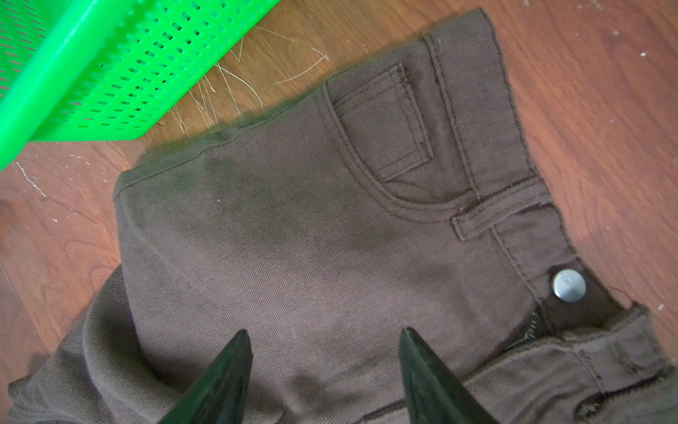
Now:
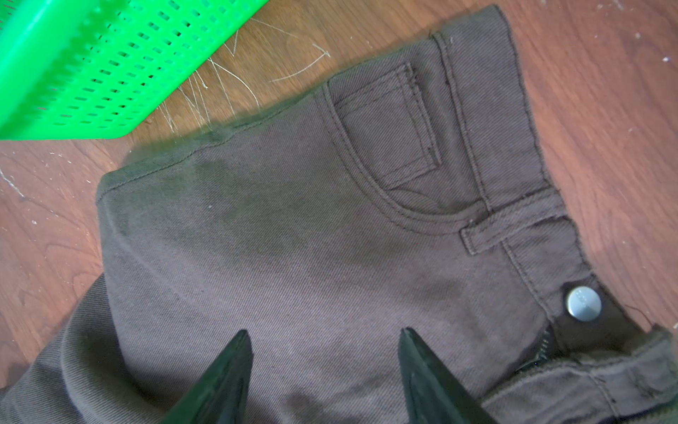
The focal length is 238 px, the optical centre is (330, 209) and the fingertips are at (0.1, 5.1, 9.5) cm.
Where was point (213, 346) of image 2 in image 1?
[221, 331]
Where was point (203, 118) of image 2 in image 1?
[211, 119]
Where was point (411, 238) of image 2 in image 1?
[405, 226]
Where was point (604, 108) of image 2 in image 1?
[586, 101]
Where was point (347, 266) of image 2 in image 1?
[345, 253]
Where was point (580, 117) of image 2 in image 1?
[564, 111]
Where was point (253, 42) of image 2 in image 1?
[257, 48]
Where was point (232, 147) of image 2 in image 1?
[238, 145]
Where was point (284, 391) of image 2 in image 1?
[289, 374]
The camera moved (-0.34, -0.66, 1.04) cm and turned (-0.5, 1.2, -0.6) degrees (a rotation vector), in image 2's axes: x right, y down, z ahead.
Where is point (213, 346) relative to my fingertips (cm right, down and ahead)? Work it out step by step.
Same point in image 1: (221, 331)
Lens distortion: small
Without the rotation = (221, 331) rotated by (0.5, -1.2, 0.6) degrees = (214, 328)
Shift in y = 328 - 346 = -18 px
Pixels from centre = 328 - 209 = 119 px
Depth = (focal length · move down - pixels from centre · move ahead) / shift = (238 · (-0.66) - 119 · 1.04) / (-18) = (-157.08 - 123.76) / (-18) = -280.84 / (-18) = 15.6 cm
Right of the camera ≈ -7.7 cm
Down from the camera ≈ 8.4 cm
Offset = (right, down, depth) - fingertips = (-7.7, 8.4, 15.6) - (0.1, 5.1, 9.5) = (-7.8, 3.3, 6.1) cm
If I closed now, would that point be between the fingertips? no
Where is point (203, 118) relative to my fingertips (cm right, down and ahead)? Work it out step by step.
Same point in image 1: (211, 119)
Lens distortion: small
Without the rotation = (211, 119) rotated by (0.5, -1.2, 0.6) degrees = (205, 114)
Shift in y = 114 - 118 = -4 px, too small to triangulate
Estimated depth ≈ 17.6 cm
Right of the camera ≈ -9.4 cm
Down from the camera ≈ -6.3 cm
Offset = (right, down, depth) - fingertips = (-9.4, -6.3, 17.6) - (0.1, 5.1, 9.5) = (-9.5, -11.4, 8.1) cm
If I closed now, would that point be between the fingertips? no
